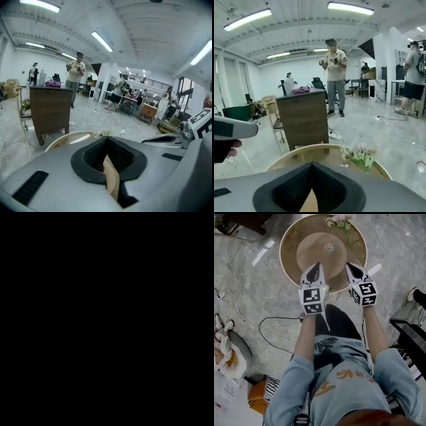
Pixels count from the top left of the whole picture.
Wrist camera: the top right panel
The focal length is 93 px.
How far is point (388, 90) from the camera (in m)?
2.64
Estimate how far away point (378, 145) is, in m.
1.05
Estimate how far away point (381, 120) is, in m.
1.65
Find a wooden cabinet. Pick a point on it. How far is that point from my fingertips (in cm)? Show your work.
Where the fingertips would meet: pixel (307, 159), depth: about 10.7 cm
Wooden cabinet: pixel (301, 120), depth: about 92.2 cm
Ahead = object depth - fingertip depth = 92.2 - 10.7 = 81.5 cm
Right of the fingertips: about -10.6 cm
Down from the fingertips: about -0.7 cm
Distance = sqrt(ahead^2 + right^2 + down^2) = sqrt(81.5^2 + (-10.6)^2 + (-0.7)^2) = 82.2 cm
